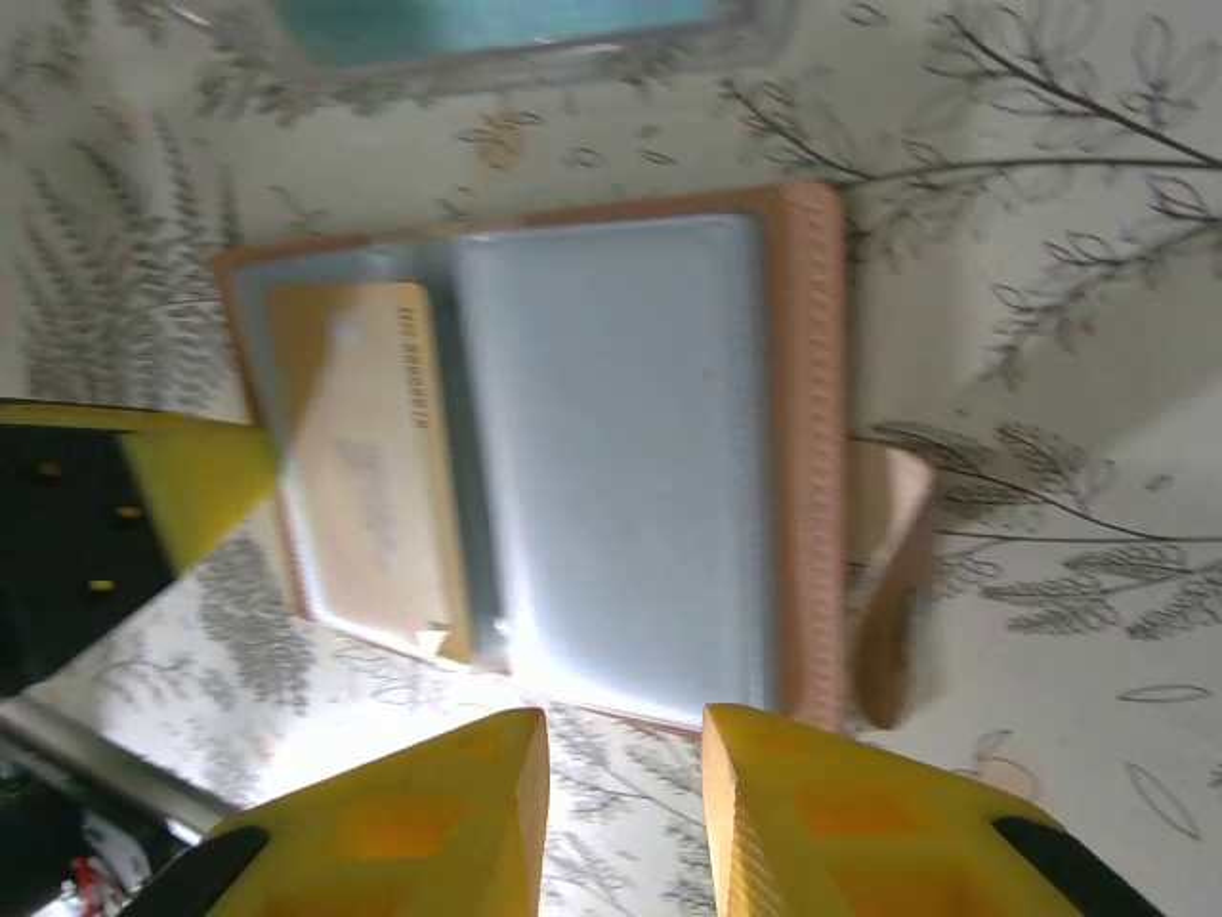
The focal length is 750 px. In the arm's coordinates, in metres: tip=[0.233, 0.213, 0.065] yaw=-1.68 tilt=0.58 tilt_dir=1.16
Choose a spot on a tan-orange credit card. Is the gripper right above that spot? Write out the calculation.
Tan-orange credit card: at (367, 488)
Spot straight below the gripper: (759, 598)
Offset right in the image ≈ -0.092 m
Offset up in the image ≈ 0.007 m
Image right, in the arm's axes = (cos(yaw), sin(yaw)) = (cos(-1.68), sin(-1.68)) = (-0.109, -0.994)
Image up, in the arm's axes = (-sin(yaw), cos(yaw)) = (0.994, -0.109)
Move = offset right × image right + offset up × image up = -0.092 × (-0.109, -0.994) + 0.007 × (0.994, -0.109) = (0.017, 0.091) m
New position = tip + move = (0.233, 0.213) + (0.017, 0.091) = (0.250, 0.304) m
Distance to move = √(0.017² + 0.091²) = 0.093 m
Lined up (within 0.02 m)? 0.093 ≥ 0.02, so no
